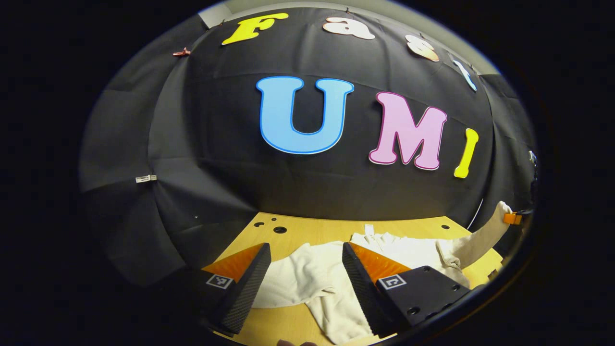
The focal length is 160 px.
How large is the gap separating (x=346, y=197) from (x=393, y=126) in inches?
13.06

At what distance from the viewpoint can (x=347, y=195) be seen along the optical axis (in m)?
0.546

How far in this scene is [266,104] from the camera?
1.320ft

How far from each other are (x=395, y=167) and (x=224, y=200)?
0.659 m

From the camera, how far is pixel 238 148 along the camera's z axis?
1.558 feet

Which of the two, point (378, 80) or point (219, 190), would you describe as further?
point (219, 190)

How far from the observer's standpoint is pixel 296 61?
0.344 m

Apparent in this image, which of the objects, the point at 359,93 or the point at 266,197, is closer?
the point at 359,93

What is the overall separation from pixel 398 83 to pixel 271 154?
51.8 cm

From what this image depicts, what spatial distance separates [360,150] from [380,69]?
13.10 inches

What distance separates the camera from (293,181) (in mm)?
523

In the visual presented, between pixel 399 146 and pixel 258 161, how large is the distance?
484 millimetres

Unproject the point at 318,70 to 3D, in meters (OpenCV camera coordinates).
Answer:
(0.032, -0.361, 0.357)

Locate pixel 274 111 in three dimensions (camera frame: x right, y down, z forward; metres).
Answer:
(-0.098, -0.220, 0.412)

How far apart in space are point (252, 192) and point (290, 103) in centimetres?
37.2

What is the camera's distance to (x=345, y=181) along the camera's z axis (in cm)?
52.1

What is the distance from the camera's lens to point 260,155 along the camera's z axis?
486 mm

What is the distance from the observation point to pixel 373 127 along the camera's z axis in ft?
1.406

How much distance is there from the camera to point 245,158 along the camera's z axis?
1.614 feet

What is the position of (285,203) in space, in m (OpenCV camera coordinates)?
(-0.082, 0.114, 0.562)

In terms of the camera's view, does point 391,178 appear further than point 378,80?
Yes
